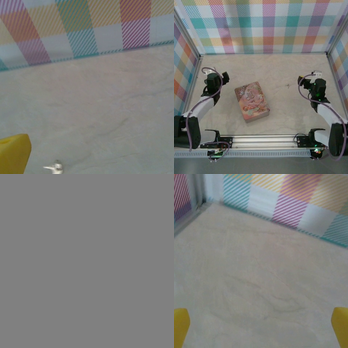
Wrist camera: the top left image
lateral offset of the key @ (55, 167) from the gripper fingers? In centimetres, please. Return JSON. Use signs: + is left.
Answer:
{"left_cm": 8.0}
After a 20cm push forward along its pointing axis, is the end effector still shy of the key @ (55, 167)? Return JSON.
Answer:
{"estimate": false}
